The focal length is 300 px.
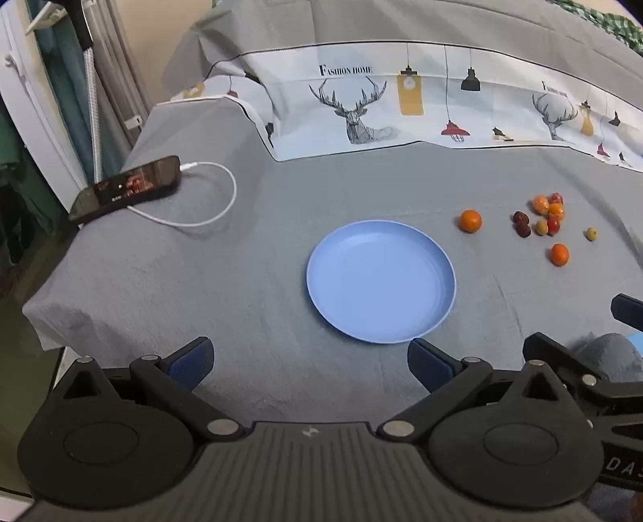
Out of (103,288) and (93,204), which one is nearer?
(103,288)

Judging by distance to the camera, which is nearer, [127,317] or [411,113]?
[127,317]

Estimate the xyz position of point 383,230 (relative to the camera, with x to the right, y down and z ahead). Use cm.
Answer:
(10.4, -5.5, 43.2)

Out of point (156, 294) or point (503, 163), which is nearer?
point (156, 294)

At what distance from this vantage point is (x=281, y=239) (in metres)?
0.441

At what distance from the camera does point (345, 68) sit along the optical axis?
0.585 metres

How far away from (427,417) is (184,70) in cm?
84.9

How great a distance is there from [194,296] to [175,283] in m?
0.024

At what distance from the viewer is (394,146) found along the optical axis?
0.591 metres

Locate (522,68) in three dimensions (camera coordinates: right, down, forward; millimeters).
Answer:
(541, -516, 496)

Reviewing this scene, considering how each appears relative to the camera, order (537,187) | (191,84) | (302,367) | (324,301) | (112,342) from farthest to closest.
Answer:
(191,84) → (537,187) → (324,301) → (302,367) → (112,342)

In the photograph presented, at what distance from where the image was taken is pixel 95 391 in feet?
0.231

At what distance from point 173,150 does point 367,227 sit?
0.303m

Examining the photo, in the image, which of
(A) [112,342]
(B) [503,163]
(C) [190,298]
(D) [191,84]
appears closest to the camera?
(A) [112,342]

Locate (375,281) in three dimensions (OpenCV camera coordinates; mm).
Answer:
(83, 18, 391)

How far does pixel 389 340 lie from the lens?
337 mm

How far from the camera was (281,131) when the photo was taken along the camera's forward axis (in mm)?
628

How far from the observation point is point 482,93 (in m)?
0.571

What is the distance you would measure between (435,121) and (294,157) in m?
0.361

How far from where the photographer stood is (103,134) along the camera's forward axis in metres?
0.638

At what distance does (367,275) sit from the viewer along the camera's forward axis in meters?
0.398

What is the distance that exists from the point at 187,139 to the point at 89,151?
0.577m
